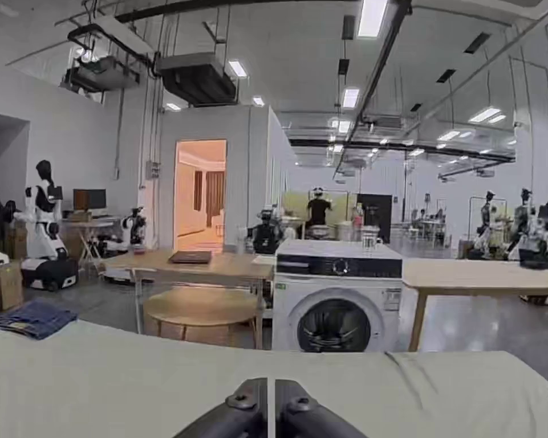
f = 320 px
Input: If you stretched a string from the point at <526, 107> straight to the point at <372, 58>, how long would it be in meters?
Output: 4.23
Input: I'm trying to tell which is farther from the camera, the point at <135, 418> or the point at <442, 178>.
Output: point at <442, 178>
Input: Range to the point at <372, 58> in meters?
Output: 7.82
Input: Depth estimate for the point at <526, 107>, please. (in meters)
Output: 4.98
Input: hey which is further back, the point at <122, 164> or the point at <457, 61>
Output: point at <457, 61>
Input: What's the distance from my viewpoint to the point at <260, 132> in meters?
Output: 6.44
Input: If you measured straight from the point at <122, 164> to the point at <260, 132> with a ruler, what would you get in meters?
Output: 2.85
